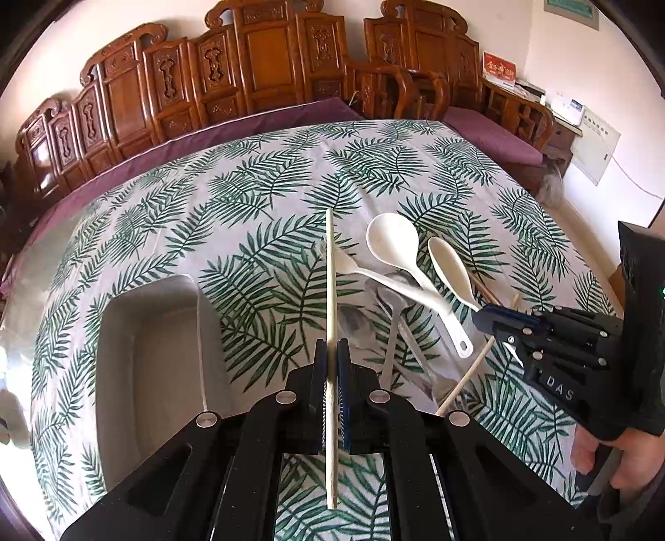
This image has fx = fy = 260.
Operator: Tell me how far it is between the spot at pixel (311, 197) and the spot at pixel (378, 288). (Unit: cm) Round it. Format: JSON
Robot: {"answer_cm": 17}
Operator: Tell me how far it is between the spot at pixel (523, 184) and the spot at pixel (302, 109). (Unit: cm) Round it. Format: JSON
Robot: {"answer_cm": 101}
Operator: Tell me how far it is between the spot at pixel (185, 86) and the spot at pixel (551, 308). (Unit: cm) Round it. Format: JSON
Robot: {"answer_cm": 136}
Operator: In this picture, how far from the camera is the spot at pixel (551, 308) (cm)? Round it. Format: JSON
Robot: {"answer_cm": 23}
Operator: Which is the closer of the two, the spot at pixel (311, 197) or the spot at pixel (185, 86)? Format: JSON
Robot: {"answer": "spot at pixel (311, 197)"}
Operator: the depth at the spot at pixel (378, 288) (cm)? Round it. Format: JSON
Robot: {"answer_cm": 25}
